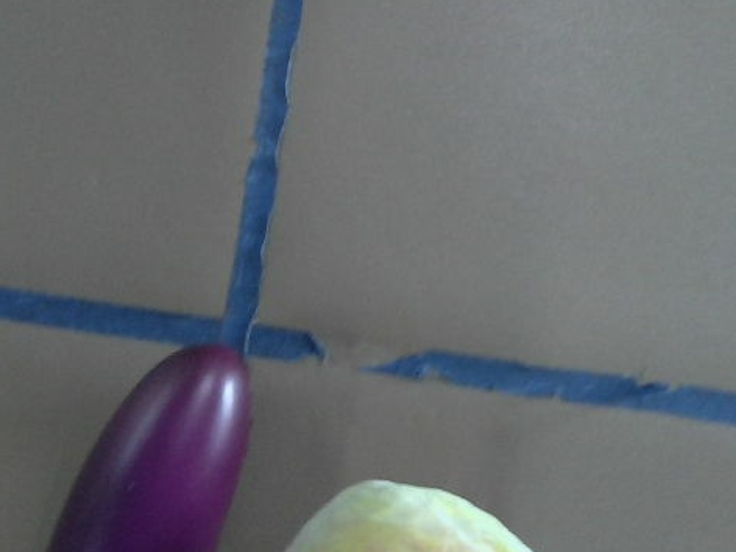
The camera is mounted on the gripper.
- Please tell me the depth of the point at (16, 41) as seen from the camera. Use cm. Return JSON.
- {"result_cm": 23.7}
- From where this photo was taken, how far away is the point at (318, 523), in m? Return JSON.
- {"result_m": 0.161}
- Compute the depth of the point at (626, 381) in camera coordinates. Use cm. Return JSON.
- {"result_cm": 23.0}
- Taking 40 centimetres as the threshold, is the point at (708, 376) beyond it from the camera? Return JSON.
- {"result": false}
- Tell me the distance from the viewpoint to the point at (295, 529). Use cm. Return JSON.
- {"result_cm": 21.8}
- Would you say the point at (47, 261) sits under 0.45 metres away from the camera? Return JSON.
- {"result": true}
